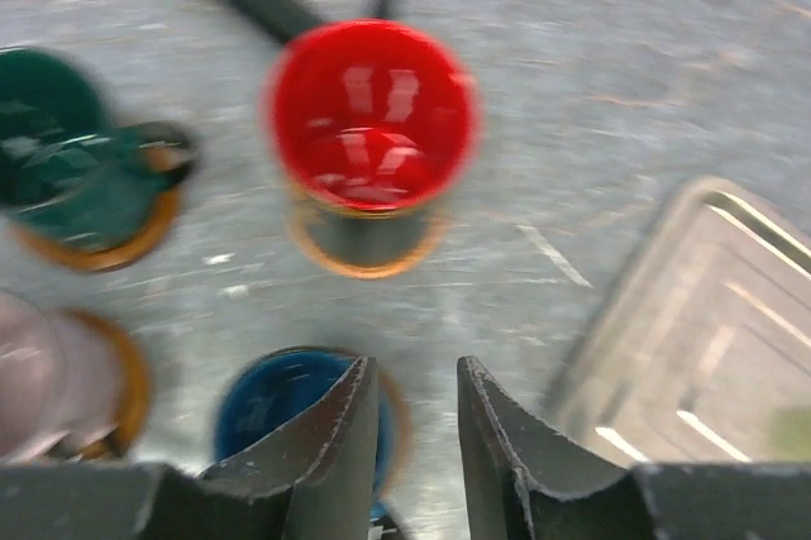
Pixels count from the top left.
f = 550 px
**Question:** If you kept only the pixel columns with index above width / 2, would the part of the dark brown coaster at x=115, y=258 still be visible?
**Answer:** No

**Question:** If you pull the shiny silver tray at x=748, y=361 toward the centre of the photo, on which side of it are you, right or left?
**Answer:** Left

